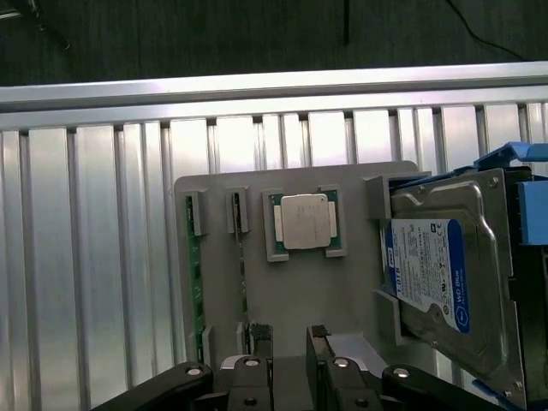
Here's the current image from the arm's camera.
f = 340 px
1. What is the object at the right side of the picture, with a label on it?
A hard drive
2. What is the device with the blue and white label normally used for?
It's normally used for storing digital data such as files and programs.
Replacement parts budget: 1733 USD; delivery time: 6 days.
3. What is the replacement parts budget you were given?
The replacement parts budget is 1733 USD.
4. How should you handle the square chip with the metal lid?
I should grip it gently by its edges and avoid touching the contacts underneath.
5. What depth would a depth sensor at the camera report for the hard drive at x=445, y=274? Answer in cm. Answer in JSON.
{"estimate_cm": 18.4}
